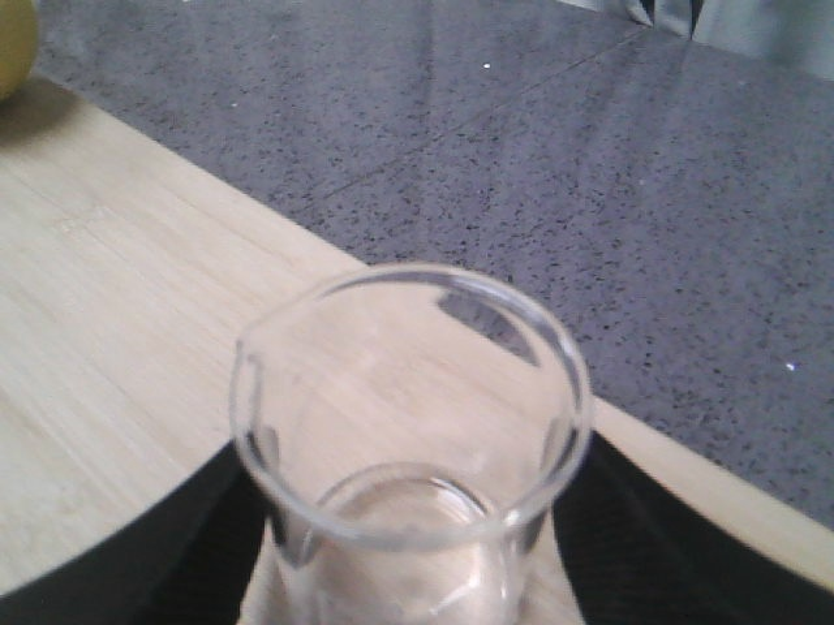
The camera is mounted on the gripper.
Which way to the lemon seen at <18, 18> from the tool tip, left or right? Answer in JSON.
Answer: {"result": "left"}
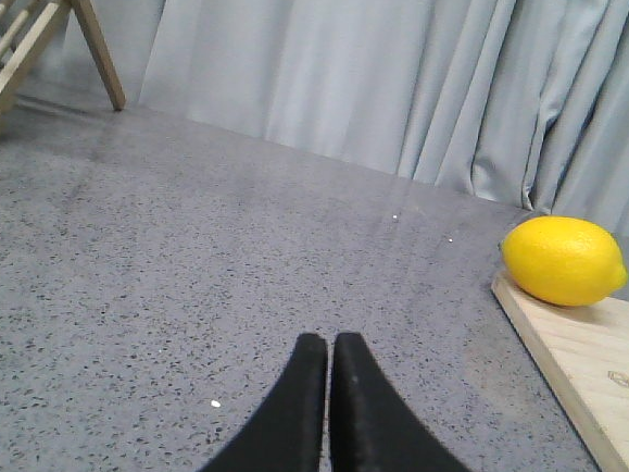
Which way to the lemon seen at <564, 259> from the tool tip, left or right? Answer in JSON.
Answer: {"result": "right"}
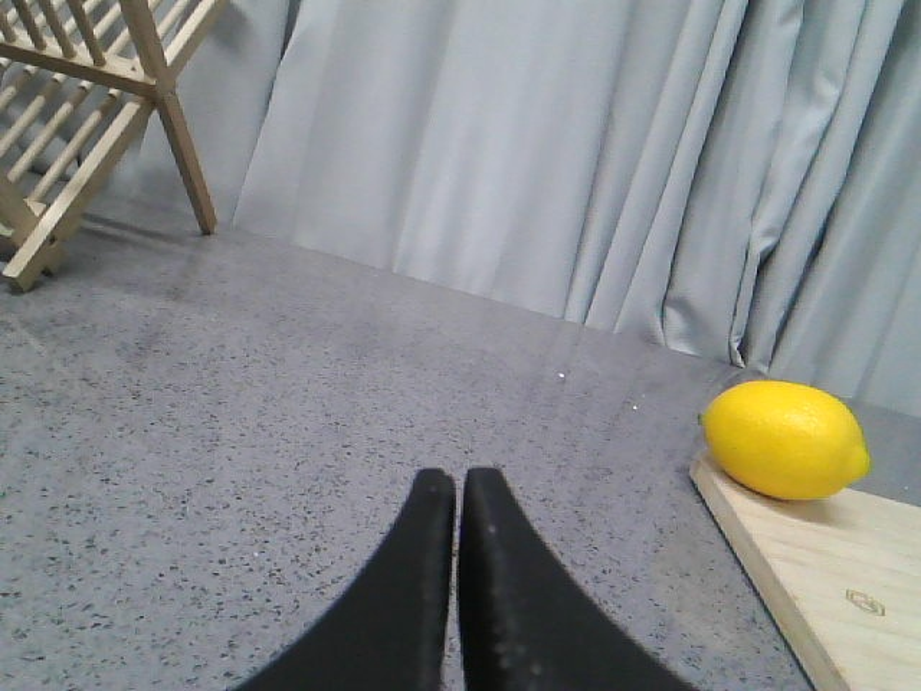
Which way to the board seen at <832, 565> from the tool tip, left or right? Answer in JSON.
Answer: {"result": "right"}
